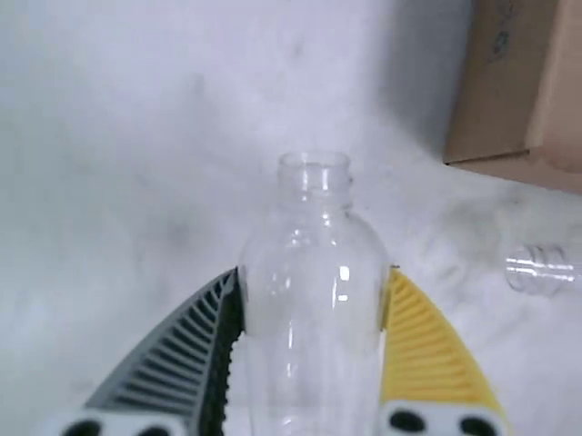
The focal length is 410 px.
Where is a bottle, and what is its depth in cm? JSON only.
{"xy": [314, 265], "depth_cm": 13.1}
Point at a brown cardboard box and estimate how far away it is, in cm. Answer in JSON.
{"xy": [516, 126], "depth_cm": 11.2}
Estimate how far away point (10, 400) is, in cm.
16.1
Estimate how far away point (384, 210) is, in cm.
16.4
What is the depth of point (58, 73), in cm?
15.7
